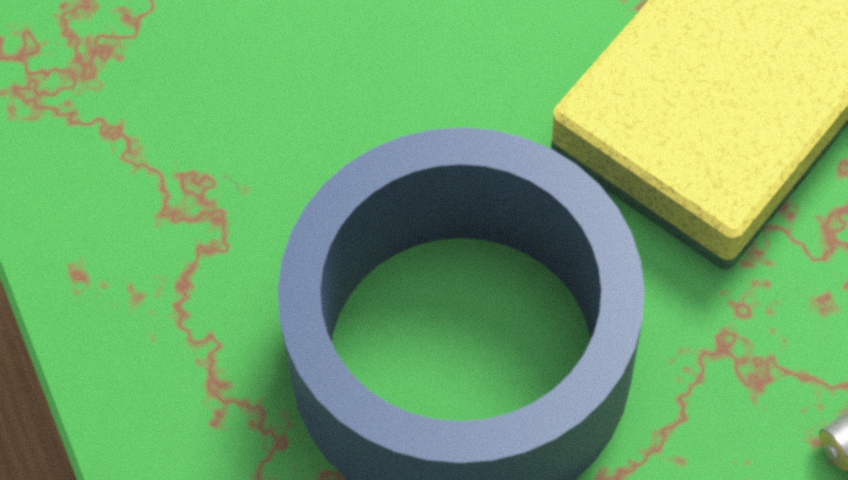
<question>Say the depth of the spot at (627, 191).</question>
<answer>666 mm</answer>
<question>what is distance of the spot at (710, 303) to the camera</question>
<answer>661 mm</answer>
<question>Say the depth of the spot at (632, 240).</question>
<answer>617 mm</answer>
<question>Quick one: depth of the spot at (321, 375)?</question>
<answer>601 mm</answer>
